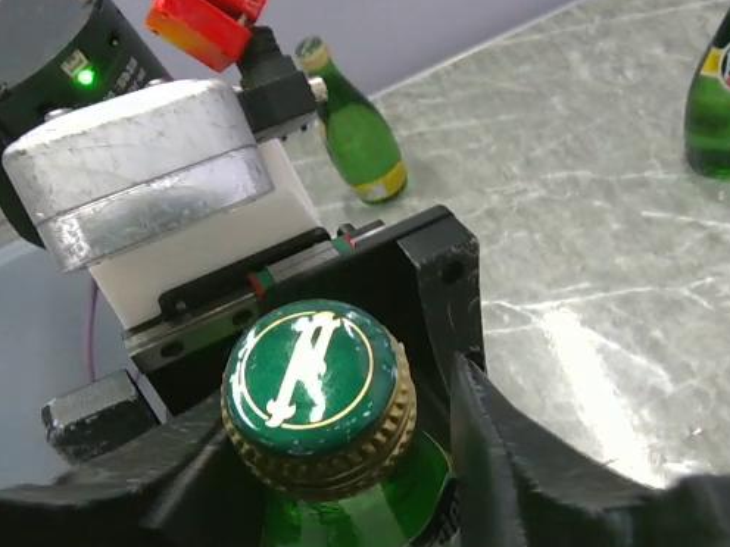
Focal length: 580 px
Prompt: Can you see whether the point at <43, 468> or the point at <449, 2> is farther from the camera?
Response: point at <449, 2>

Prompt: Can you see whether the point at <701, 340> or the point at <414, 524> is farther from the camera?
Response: point at <701, 340>

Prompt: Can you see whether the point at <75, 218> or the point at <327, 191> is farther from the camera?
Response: point at <327, 191>

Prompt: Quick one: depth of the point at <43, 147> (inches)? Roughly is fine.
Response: 4

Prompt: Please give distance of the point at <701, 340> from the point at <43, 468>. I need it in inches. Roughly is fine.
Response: 25

